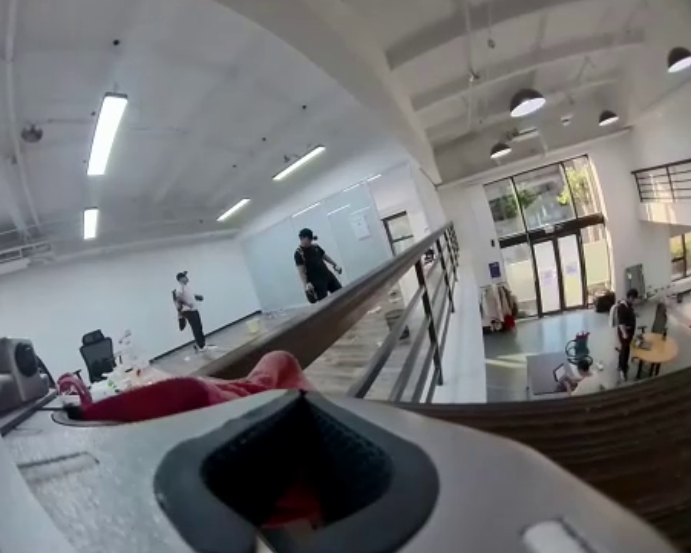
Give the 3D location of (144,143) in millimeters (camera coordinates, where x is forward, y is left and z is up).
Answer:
(2370, 2904, 2045)

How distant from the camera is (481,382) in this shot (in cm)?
127.5

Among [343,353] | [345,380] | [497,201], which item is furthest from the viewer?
[497,201]

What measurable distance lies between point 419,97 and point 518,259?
505.1 cm

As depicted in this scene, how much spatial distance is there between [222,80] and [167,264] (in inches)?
164.18

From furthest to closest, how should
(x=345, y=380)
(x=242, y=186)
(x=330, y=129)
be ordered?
(x=242, y=186), (x=330, y=129), (x=345, y=380)

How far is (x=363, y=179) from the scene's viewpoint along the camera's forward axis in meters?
4.431

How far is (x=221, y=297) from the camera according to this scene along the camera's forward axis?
17.505ft

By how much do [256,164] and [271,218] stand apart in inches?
54.02

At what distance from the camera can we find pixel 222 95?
2347mm

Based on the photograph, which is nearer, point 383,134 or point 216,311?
point 383,134

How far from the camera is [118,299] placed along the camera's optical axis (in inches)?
134.91

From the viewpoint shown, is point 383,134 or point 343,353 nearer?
point 343,353

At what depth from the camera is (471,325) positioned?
6.699ft

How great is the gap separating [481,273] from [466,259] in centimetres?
164.6

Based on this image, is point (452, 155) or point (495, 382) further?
point (452, 155)

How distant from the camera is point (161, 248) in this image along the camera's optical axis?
431.9 centimetres

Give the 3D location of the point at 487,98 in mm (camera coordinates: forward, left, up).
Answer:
(3937, -3169, 3702)

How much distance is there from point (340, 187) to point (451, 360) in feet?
13.116

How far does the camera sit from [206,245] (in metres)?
5.208

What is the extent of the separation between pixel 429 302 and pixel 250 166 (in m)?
4.673

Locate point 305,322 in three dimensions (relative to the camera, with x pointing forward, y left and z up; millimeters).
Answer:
(387, 67, -79)

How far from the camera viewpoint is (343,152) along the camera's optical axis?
174.31 inches
